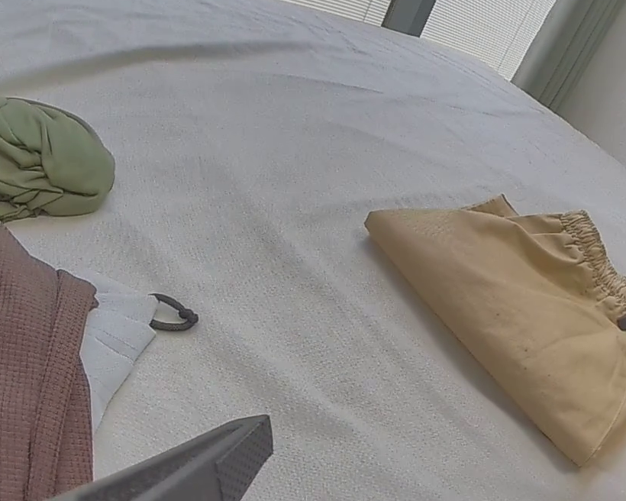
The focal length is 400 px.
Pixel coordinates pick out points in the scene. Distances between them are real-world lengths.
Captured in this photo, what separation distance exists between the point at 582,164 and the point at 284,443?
0.89 metres

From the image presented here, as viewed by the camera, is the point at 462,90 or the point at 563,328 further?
the point at 462,90

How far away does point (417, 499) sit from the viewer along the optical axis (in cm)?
18.7

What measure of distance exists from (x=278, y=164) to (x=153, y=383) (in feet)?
0.79

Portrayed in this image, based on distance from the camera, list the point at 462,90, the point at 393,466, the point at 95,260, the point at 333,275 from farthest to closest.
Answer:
the point at 462,90 > the point at 333,275 > the point at 95,260 > the point at 393,466

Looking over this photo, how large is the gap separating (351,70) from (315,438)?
650 millimetres

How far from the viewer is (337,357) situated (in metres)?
0.25

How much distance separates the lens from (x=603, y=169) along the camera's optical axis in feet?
2.62

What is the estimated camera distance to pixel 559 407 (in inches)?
8.27

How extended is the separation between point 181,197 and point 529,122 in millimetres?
900

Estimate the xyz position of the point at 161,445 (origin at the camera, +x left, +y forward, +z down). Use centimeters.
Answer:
(7.7, 18.6, 9.3)

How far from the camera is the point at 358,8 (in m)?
1.34

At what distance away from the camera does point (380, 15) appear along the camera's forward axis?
1.39 m

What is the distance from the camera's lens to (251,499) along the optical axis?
176 millimetres

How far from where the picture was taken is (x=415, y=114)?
2.013 feet

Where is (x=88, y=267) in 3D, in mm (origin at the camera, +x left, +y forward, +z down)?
(144, 251, 12)

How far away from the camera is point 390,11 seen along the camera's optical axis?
1.38 m

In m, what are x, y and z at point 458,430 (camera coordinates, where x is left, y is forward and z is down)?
(-0.084, 0.222, 0.114)

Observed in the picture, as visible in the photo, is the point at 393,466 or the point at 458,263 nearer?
the point at 393,466

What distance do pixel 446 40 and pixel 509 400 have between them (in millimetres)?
1604

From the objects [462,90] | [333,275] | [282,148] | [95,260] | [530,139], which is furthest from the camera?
[462,90]

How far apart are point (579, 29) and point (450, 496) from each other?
6.771 ft

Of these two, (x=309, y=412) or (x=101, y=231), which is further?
(x=101, y=231)
